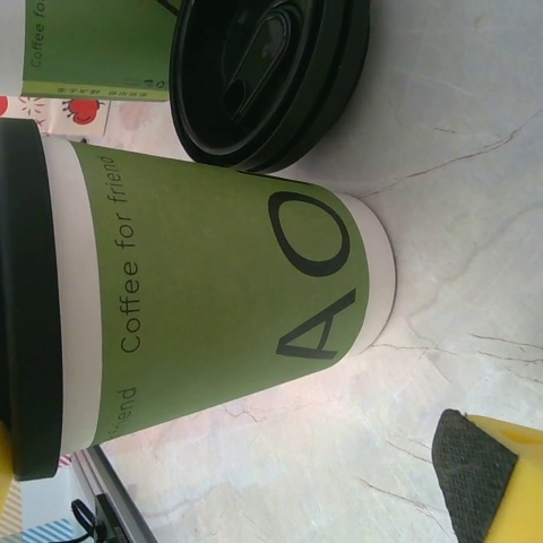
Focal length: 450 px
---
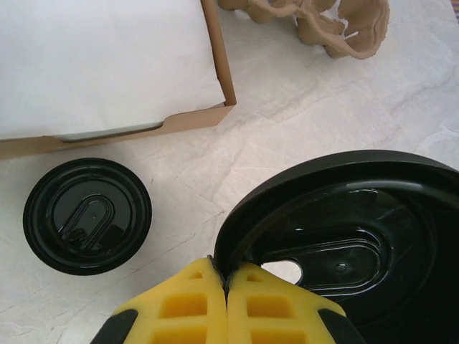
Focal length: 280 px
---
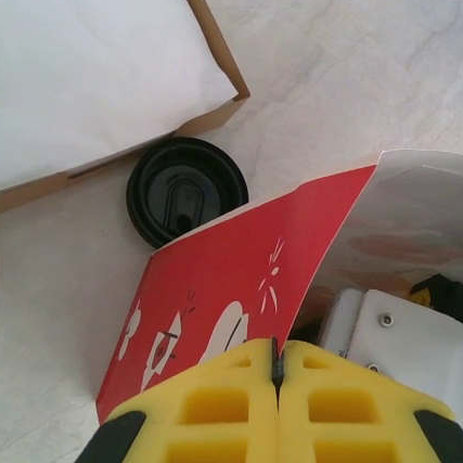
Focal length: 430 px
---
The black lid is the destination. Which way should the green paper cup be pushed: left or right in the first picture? Right
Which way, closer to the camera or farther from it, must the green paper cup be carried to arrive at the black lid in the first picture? Farther
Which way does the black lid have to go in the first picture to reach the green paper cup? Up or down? Down
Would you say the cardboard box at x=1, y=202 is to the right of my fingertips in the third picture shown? Nope
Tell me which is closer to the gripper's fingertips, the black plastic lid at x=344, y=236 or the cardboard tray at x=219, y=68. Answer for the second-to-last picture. The black plastic lid
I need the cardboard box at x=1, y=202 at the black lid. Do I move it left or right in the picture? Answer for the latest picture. Right
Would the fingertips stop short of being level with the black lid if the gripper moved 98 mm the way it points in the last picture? Yep
